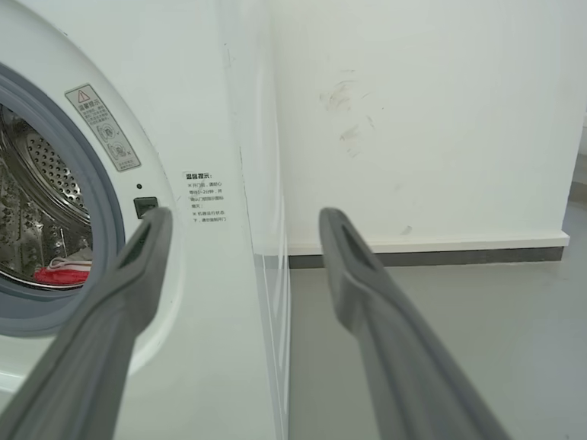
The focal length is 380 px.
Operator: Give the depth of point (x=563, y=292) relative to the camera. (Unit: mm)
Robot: 951
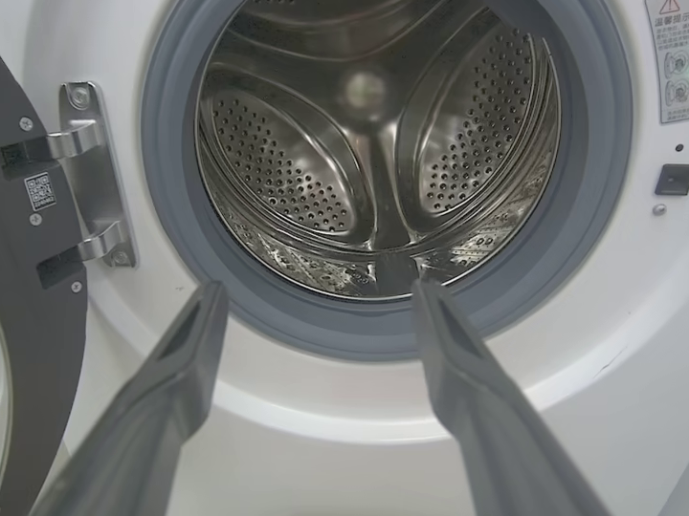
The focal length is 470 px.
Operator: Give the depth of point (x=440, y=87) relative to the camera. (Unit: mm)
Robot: 680
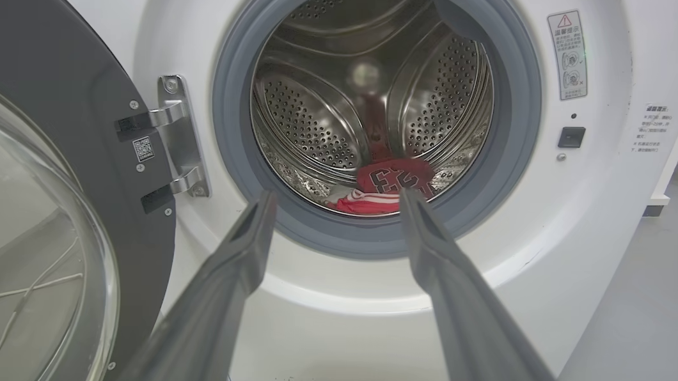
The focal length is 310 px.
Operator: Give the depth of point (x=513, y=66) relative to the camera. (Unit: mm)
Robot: 288
